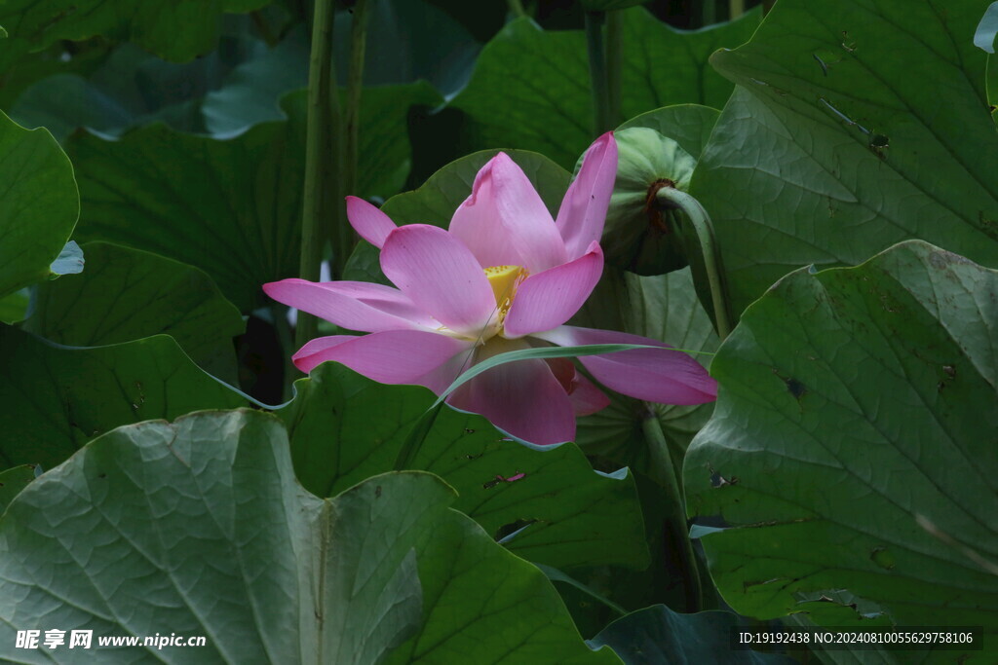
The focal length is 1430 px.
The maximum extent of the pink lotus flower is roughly 208 millimetres.
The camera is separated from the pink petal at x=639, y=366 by 646 millimetres.
